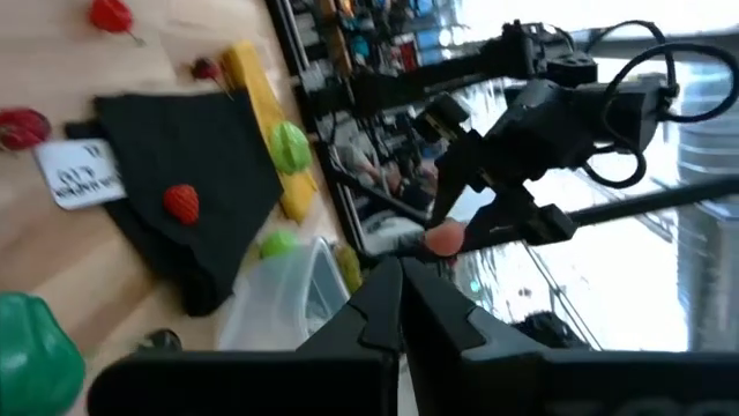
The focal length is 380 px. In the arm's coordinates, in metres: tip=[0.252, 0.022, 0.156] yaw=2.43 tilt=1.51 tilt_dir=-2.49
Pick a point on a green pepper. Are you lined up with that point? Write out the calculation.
Green pepper: at (42, 363)
Spot straight below the gripper: (17, 360)
Offset right in the image ≈ 0.007 m
Offset up in the image ≈ 0.003 m
Image right, in the arm's axes = (cos(yaw), sin(yaw)) = (cos(2.43), sin(2.43)) = (-0.757, 0.653)
Image up, in the arm's axes = (-sin(yaw), cos(yaw)) = (-0.653, -0.757)
Move = offset right × image right + offset up × image up = 0.007 × (-0.757, 0.653) + 0.003 × (-0.653, -0.757) = (-0.007, 0.002) m
New position = tip + move = (0.252, 0.022) + (-0.007, 0.002) = (0.245, 0.024) m
Distance to move = √((-0.007)² + 0.002²) = 0.007 m
Lined up (within 0.02 m)? 0.007 < 0.02, so yes
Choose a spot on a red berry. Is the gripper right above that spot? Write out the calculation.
Red berry: at (180, 195)
Spot straight below the gripper: (17, 360)
Offset right in the image ≈ 0.015 m
Offset up in the image ≈ 0.152 m
Image right, in the arm's axes = (cos(yaw), sin(yaw)) = (cos(2.43), sin(2.43)) = (-0.757, 0.653)
Image up, in the arm's axes = (-sin(yaw), cos(yaw)) = (-0.653, -0.757)
Move = offset right × image right + offset up × image up = 0.015 × (-0.757, 0.653) + 0.152 × (-0.653, -0.757) = (-0.111, -0.105) m
New position = tip + move = (0.252, 0.022) + (-0.111, -0.105) = (0.141, -0.083) m
Distance to move = √((-0.111)² + (-0.105)²) = 0.153 m
Lined up (within 0.02 m)? 0.153 ≥ 0.02, so no
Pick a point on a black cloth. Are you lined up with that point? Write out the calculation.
Black cloth: at (186, 139)
Spot straight below the gripper: (17, 360)
Offset right in the image ≈ -0.007 m, after correcting for the viewing angle (in raw pixels, the point is right of the landing spot)
Offset up in the image ≈ 0.215 m
Image right, in the arm's axes = (cos(yaw), sin(yaw)) = (cos(2.43), sin(2.43)) = (-0.757, 0.653)
Image up, in the arm's axes = (-sin(yaw), cos(yaw)) = (-0.653, -0.757)
Move = offset right × image right + offset up × image up = -0.007 × (-0.757, 0.653) + 0.215 × (-0.653, -0.757) = (-0.135, -0.167) m
New position = tip + move = (0.252, 0.022) + (-0.135, -0.167) = (0.117, -0.145) m
Distance to move = √((-0.135)² + (-0.167)²) = 0.215 m
Lined up (within 0.02 m)? 0.215 ≥ 0.02, so no
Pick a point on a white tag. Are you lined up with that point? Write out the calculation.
White tag: at (75, 161)
Spot straight below the gripper: (17, 360)
Offset right in the image ≈ -0.038 m, after correcting for the viewing angle (in raw pixels, the point is right of the landing spot)
Offset up in the image ≈ 0.110 m
Image right, in the arm's axes = (cos(yaw), sin(yaw)) = (cos(2.43), sin(2.43)) = (-0.757, 0.653)
Image up, in the arm's axes = (-sin(yaw), cos(yaw)) = (-0.653, -0.757)
Move = offset right × image right + offset up × image up = -0.038 × (-0.757, 0.653) + 0.110 × (-0.653, -0.757) = (-0.043, -0.108) m
New position = tip + move = (0.252, 0.022) + (-0.043, -0.108) = (0.209, -0.086) m
Distance to move = √((-0.043)² + (-0.108)²) = 0.116 m
Lined up (within 0.02 m)? 0.116 ≥ 0.02, so no
